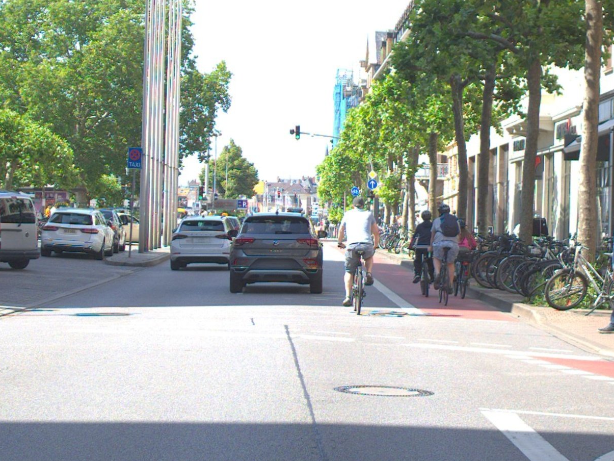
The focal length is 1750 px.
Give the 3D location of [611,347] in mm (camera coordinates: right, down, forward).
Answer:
(3671, 1401, 21115)

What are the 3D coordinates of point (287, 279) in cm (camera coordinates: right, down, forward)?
(-36, 91, 3255)

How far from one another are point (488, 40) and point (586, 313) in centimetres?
1556

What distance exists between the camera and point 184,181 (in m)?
70.7

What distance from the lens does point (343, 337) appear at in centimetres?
2106

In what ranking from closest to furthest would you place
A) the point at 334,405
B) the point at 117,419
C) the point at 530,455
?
1. the point at 530,455
2. the point at 117,419
3. the point at 334,405

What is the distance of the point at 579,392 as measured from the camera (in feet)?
51.3

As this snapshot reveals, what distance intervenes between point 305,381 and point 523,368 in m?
3.23

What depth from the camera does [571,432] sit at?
501 inches

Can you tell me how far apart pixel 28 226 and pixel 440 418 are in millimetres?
28213

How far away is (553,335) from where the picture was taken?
926 inches

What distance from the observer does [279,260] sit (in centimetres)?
3213

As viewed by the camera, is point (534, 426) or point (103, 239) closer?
point (534, 426)

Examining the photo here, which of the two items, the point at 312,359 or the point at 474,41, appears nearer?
the point at 312,359

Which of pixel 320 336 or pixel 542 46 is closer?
pixel 320 336

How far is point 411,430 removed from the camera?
1247 cm

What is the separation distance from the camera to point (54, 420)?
12.6 meters

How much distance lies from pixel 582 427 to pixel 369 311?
45.1ft

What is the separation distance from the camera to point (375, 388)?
49.4ft

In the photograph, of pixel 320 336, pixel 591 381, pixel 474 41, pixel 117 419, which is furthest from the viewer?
pixel 474 41

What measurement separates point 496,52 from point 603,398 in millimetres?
27747

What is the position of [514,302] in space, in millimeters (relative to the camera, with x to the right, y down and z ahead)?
(3700, 1262, 31094)

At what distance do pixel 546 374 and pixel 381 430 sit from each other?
515cm
